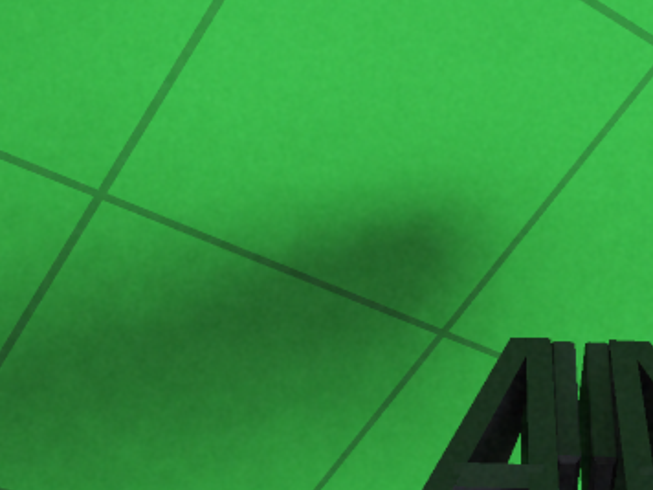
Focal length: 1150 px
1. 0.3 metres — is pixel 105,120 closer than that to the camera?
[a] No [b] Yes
b
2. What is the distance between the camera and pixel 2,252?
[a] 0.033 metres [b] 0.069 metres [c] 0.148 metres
c
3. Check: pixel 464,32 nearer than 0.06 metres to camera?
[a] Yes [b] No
b
